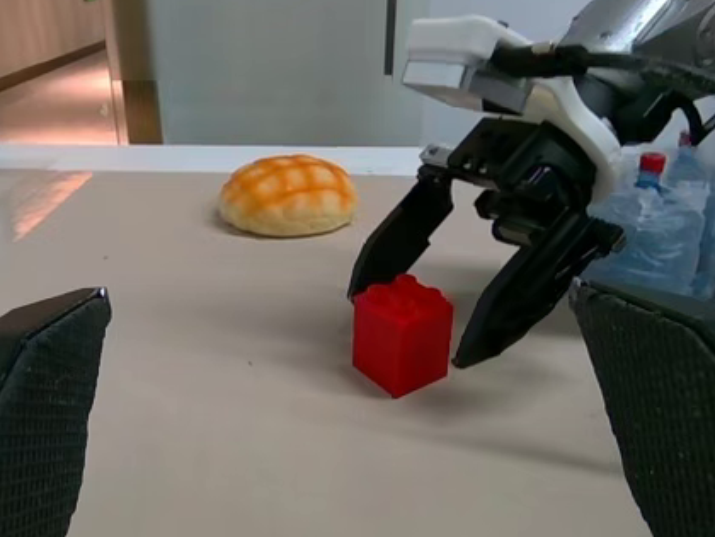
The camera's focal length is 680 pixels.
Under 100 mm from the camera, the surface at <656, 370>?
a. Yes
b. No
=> a
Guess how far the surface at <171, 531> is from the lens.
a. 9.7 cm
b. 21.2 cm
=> b
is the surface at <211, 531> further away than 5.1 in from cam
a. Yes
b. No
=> a
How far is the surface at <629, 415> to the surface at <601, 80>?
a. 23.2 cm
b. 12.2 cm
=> a
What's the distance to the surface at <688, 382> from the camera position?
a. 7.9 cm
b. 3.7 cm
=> a
